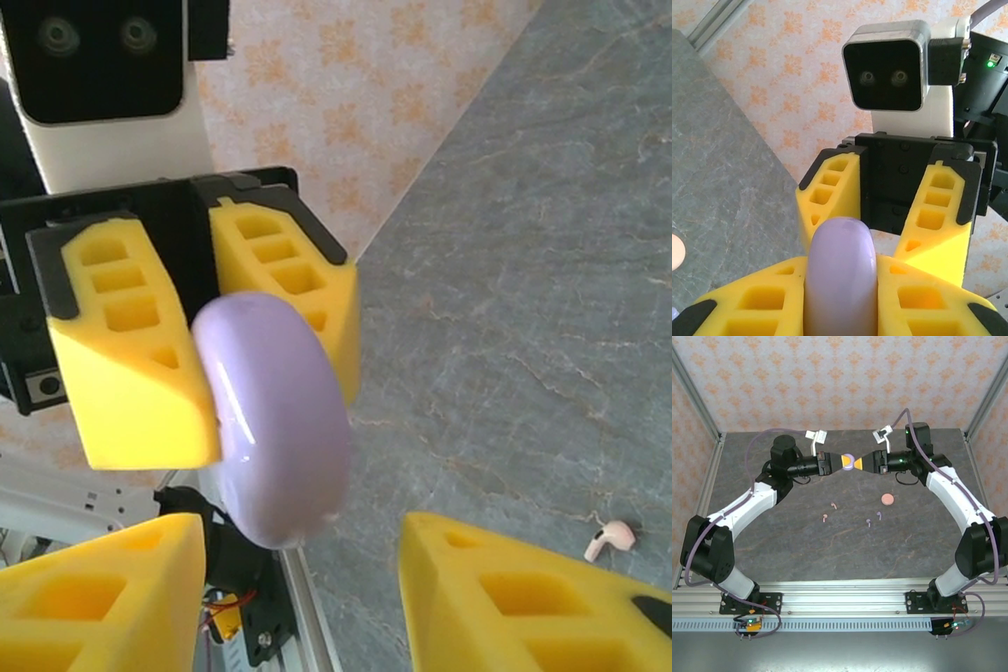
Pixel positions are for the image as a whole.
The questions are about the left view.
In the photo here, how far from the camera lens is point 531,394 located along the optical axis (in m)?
0.43

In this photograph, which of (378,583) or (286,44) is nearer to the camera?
(378,583)

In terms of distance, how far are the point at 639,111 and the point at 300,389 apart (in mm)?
499

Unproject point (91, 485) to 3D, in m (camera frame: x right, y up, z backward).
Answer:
(-0.231, -0.141, -0.503)

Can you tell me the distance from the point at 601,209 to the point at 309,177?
1.287 ft

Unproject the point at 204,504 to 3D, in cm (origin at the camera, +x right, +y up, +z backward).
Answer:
(-13.6, -17.3, -55.4)

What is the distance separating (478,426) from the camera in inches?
17.88

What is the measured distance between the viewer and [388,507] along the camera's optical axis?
0.49 m

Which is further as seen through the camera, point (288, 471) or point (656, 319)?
point (656, 319)

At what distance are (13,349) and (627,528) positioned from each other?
337 mm

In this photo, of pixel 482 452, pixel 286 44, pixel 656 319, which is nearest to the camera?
pixel 656 319

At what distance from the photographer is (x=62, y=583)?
68mm

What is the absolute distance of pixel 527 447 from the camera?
413 millimetres

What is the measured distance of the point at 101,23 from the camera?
12.2cm

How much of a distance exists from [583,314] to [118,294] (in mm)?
391

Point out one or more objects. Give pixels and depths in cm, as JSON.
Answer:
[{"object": "case", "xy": [273, 414], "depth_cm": 8.5}]

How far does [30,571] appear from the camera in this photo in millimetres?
67

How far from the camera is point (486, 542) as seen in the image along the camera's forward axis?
0.08 m
